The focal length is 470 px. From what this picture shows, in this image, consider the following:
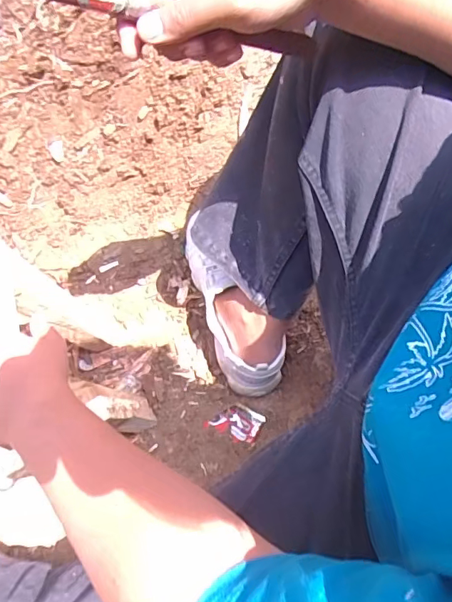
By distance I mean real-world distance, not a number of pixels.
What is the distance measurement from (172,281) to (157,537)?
1.657 ft

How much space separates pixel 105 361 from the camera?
732 millimetres

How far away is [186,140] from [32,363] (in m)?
0.468

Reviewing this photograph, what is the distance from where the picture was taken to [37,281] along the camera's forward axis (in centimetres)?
78.1

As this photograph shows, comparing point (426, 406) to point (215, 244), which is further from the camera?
point (215, 244)

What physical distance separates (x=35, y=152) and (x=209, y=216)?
44.6cm

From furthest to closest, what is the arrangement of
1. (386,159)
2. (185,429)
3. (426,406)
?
1. (185,429)
2. (386,159)
3. (426,406)

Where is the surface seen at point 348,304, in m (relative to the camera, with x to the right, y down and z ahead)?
(0.115, 0.002, 0.446)

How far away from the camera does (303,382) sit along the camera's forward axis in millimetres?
669

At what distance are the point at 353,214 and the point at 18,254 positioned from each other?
599 mm

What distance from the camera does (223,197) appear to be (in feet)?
1.796

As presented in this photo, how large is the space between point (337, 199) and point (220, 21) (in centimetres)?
18.7

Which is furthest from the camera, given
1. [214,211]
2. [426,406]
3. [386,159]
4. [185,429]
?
[185,429]

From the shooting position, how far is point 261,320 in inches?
23.48

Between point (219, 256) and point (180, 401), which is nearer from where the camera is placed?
point (219, 256)

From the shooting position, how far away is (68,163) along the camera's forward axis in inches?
31.89

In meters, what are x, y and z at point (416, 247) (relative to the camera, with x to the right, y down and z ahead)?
(0.160, -0.046, 0.398)

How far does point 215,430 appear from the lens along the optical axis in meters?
0.670

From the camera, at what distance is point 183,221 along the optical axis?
28.60 inches

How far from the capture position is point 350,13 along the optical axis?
324mm

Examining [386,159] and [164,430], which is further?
[164,430]

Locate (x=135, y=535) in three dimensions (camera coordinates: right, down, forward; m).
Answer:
(-0.049, 0.126, 0.264)

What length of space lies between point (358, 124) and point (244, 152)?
0.169 metres
